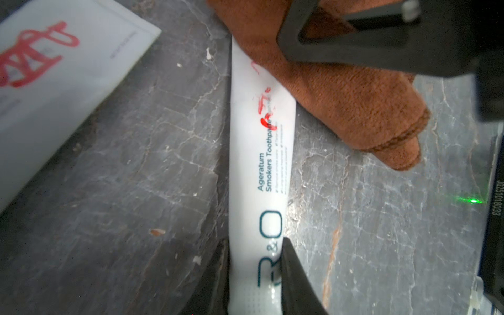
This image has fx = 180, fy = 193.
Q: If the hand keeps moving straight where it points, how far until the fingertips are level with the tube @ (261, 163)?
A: 0.9 inches
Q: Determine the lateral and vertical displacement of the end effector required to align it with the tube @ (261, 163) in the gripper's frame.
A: 0.2 inches to the right; 1.6 inches up
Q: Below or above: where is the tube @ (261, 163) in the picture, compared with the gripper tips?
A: above
